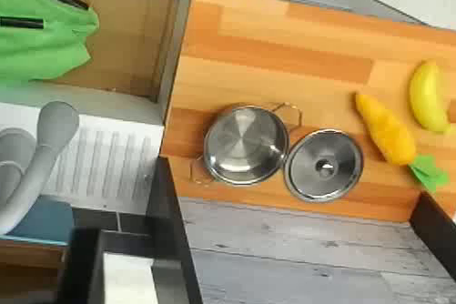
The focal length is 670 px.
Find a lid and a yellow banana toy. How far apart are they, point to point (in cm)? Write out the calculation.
Lid: pixel (325, 159), depth ≈ 80.7 cm
Yellow banana toy: pixel (426, 103), depth ≈ 78.9 cm
Gap across the image ≈ 13.3 cm
Depth gap = 80.7 - 78.9 = 1.8 cm
Straight-line distance = √(gap across the image² + depth gap²) = √(13.3² + 1.8²) = 13.4 cm
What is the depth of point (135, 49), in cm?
82.6
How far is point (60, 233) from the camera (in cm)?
70.0
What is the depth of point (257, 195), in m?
0.830
